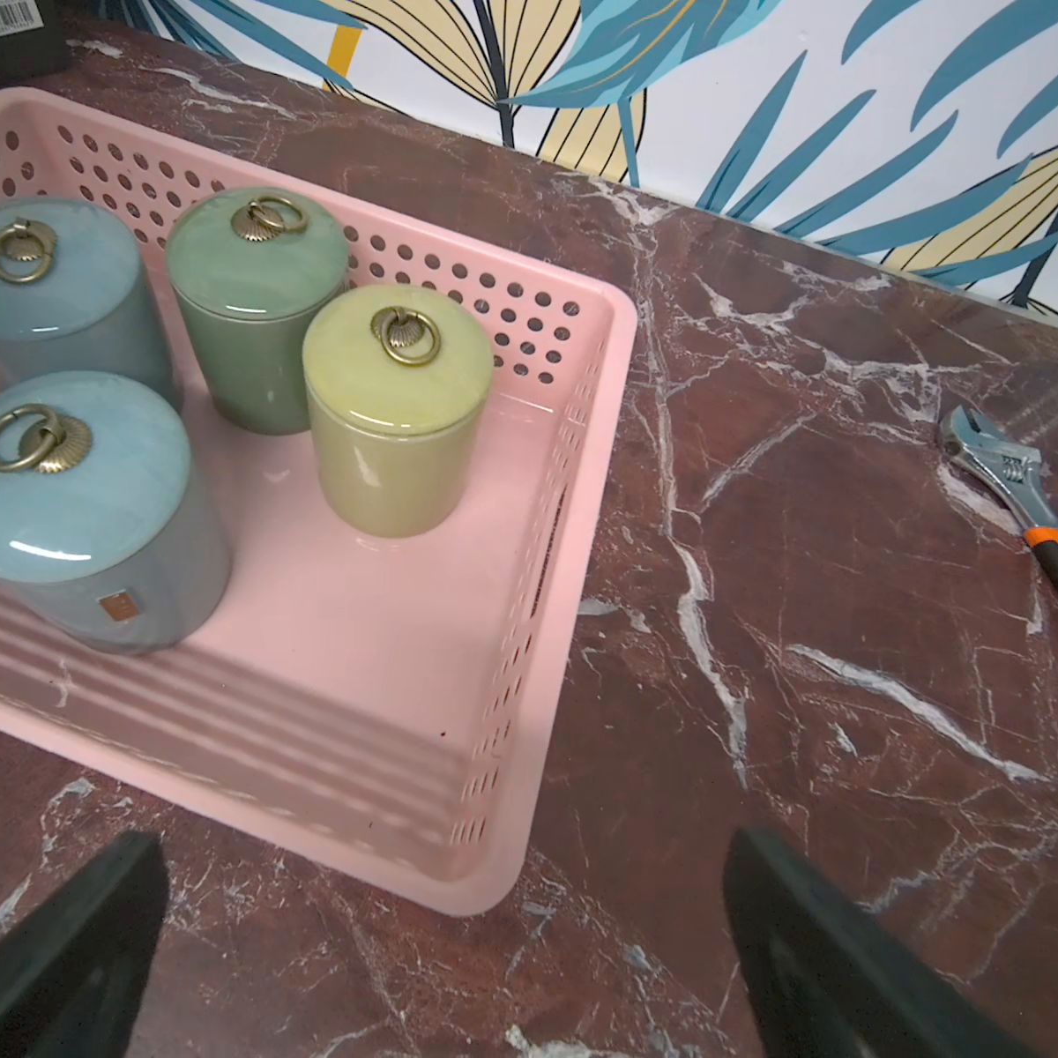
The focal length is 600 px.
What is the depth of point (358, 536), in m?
0.30
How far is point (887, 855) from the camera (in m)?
0.26
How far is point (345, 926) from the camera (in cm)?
22.9
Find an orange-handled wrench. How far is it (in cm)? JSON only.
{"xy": [1007, 465], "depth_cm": 36.7}
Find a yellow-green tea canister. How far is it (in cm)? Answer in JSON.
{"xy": [396, 350], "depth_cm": 23.1}
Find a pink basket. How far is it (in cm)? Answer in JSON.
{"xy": [343, 721], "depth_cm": 26.1}
